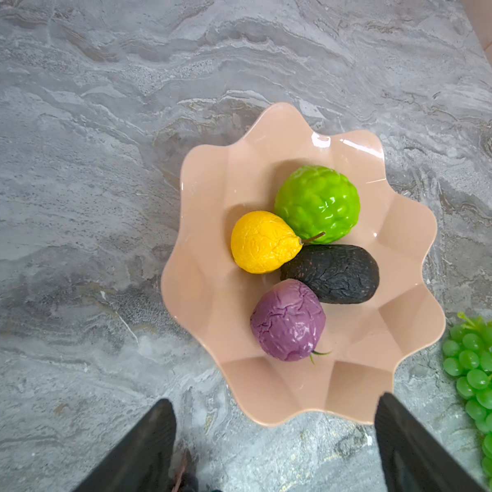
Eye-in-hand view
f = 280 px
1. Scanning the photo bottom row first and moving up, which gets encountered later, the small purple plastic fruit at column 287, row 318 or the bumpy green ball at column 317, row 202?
The bumpy green ball
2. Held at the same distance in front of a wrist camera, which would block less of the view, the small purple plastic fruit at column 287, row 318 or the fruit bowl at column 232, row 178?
The small purple plastic fruit
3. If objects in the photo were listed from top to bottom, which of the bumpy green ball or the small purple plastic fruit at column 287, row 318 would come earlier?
The bumpy green ball
